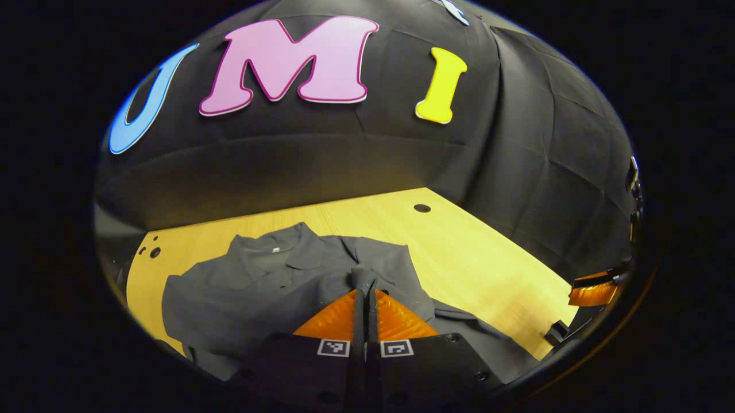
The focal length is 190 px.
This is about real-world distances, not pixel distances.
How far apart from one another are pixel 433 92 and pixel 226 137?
531 millimetres

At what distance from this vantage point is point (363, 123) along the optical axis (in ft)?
1.300

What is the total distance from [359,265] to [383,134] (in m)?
0.363

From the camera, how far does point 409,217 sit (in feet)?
1.638

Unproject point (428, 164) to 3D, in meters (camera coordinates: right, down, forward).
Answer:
(0.211, -0.179, 0.583)

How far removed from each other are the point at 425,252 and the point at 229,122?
53.2cm

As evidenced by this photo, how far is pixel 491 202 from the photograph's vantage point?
0.598m

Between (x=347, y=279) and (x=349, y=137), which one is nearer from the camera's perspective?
(x=347, y=279)

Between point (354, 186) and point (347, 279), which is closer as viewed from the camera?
point (347, 279)

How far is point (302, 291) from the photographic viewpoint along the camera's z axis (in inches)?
10.29

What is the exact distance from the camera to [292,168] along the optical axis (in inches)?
16.41

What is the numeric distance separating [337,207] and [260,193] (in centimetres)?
22.3

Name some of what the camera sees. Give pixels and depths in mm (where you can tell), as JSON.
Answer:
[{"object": "sleeve", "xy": [363, 276]}, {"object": "table", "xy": [459, 258], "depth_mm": 359}, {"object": "grey garment", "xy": [252, 287], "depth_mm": 260}]

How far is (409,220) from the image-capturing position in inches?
19.09

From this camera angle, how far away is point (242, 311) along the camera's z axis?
0.676ft

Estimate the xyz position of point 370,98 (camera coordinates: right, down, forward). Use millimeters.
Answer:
(9, -294, 354)

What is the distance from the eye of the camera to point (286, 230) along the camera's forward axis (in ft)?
1.299

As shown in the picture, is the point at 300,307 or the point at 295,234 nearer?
the point at 300,307
